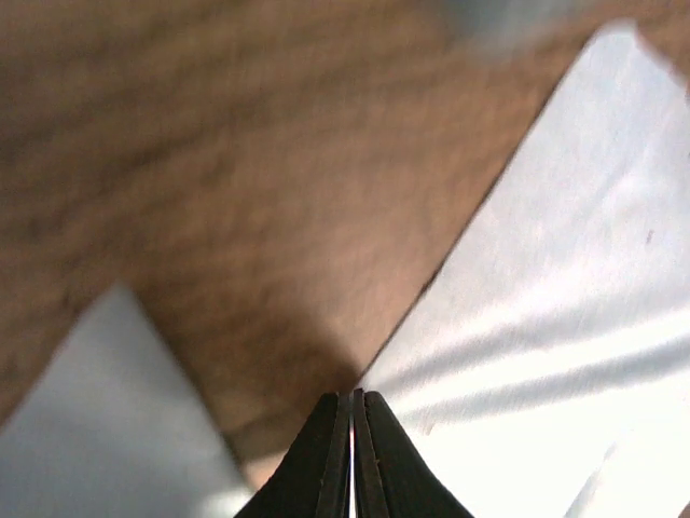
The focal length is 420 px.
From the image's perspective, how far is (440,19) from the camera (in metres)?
0.082

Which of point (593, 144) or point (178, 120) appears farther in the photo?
point (593, 144)

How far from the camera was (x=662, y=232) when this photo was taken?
0.371 ft

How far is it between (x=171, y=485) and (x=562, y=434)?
104 mm

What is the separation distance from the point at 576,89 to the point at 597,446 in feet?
0.339

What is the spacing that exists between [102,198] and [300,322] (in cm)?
4.3

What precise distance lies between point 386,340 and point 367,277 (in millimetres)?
16

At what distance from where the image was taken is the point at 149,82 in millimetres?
70

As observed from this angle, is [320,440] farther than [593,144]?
No

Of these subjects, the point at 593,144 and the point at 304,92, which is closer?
the point at 304,92

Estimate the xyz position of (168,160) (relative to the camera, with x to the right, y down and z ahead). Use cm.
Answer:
(-3.2, -1.8, 7.4)

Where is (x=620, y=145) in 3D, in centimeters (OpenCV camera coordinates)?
(6.6, -2.9, 10.2)

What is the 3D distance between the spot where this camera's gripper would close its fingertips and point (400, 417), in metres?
0.014

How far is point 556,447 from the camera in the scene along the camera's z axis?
4.80 inches

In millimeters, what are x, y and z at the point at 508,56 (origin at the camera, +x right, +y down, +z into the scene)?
(33, -43, 88)

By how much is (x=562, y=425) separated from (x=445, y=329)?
0.175ft

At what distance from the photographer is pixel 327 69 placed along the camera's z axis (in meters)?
0.078

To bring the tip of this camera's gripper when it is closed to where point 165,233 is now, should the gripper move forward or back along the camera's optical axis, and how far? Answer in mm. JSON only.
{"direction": "back", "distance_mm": 18}

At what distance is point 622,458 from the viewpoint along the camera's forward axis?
13.2 centimetres

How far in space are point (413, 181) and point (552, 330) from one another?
0.187ft

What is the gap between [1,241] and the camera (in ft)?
0.228

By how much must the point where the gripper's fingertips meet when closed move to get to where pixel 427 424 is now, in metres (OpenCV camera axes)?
(0.019, 0.006, 0.010)

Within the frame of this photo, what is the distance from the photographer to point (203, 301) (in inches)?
3.22

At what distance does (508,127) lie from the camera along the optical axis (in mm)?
92

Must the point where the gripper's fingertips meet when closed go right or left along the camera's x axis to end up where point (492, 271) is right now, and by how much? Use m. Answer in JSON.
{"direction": "right", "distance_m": 0.033}
